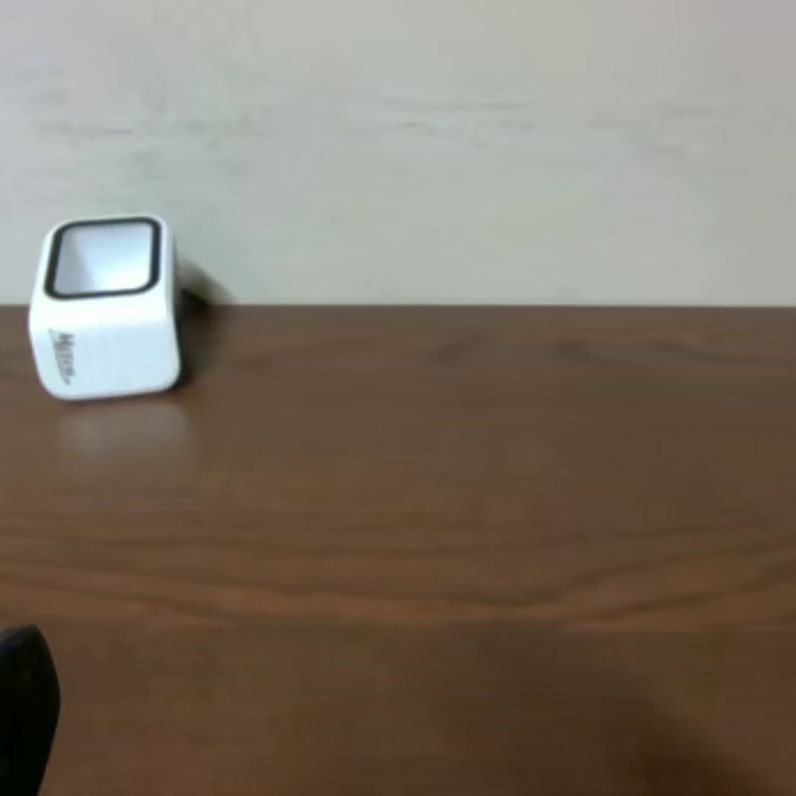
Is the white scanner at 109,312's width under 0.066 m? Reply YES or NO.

NO.

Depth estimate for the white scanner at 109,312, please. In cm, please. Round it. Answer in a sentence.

In camera coordinates, the white scanner at 109,312 has a depth of 45 cm.

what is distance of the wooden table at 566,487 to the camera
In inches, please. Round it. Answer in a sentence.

The wooden table at 566,487 has a depth from the camera of 16 in.

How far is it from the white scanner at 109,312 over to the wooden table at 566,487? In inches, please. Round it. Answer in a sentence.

The Euclidean distance from the white scanner at 109,312 to the wooden table at 566,487 measures 11 in.

